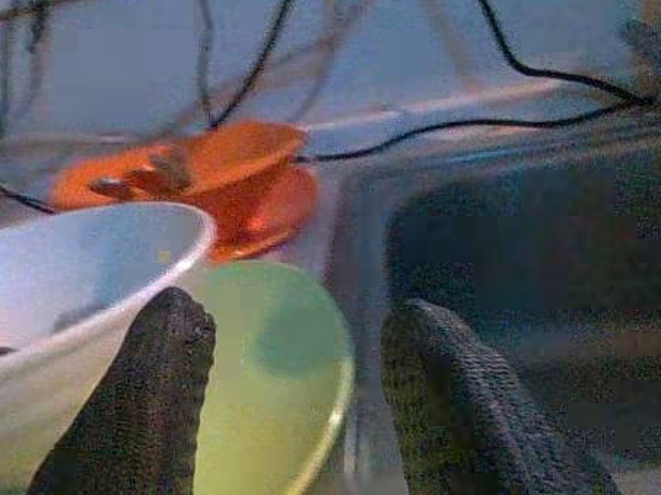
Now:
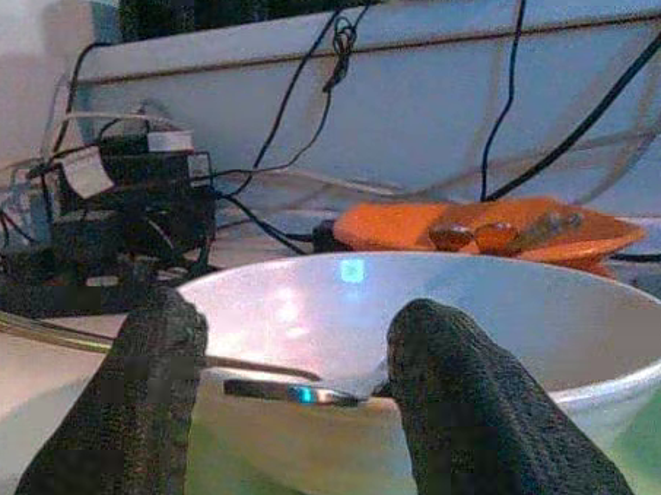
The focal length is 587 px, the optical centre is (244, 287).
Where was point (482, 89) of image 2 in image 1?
[186, 21]
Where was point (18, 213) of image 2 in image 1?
out of view
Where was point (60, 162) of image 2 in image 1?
out of view
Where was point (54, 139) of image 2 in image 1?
out of view
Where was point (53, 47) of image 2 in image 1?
out of view
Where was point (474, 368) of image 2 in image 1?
on the gripper
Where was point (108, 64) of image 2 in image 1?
out of view
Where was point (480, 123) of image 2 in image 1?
[193, 54]
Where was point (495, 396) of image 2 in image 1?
on the gripper
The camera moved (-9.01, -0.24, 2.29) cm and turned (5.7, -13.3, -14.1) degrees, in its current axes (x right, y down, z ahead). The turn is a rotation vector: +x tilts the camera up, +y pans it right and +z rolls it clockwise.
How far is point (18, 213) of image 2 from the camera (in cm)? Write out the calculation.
Match in image 1: out of view, so can't triangulate
Estimated depth ~ 73.3 cm
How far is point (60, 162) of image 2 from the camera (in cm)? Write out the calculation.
Match in image 1: out of view, so can't triangulate
Estimated depth ~ 61.3 cm
